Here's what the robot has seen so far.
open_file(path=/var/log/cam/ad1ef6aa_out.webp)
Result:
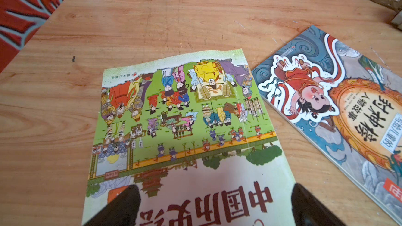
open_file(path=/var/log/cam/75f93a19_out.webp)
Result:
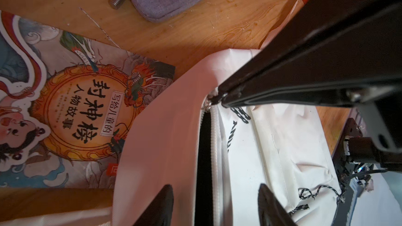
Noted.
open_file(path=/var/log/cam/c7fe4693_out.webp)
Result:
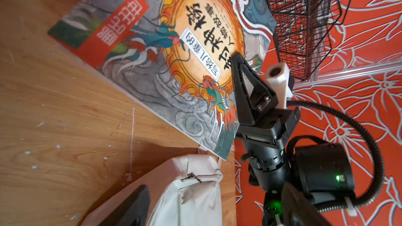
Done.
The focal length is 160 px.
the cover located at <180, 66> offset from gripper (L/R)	left: 2.8 centimeters
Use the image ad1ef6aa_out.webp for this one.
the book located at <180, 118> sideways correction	left: 3.5 centimeters
